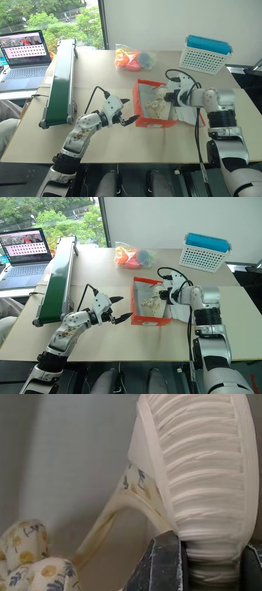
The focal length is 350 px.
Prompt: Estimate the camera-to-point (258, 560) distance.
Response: I'd say 72 millimeters.

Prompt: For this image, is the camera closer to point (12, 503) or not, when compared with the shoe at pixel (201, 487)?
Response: No.

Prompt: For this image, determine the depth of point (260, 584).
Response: I'd say 67 millimeters.

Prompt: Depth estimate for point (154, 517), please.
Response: Approximately 111 millimeters.

